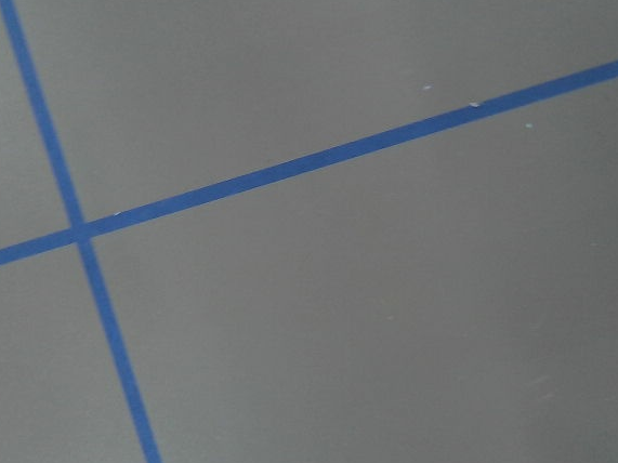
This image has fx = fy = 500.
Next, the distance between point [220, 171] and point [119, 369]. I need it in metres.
0.146

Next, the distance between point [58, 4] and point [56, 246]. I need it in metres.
0.156

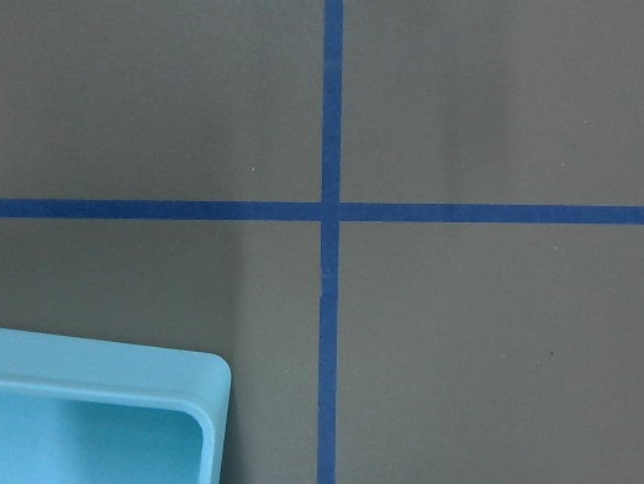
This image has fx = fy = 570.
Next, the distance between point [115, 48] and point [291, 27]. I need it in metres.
0.094

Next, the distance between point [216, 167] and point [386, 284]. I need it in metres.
0.113

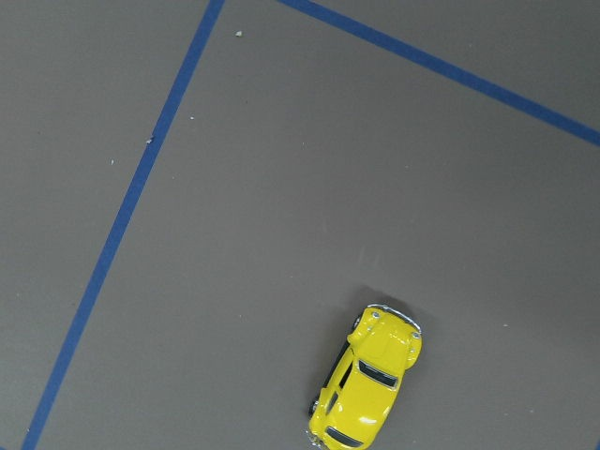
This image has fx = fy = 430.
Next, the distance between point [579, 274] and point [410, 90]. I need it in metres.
0.185

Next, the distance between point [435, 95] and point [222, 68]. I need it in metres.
0.157

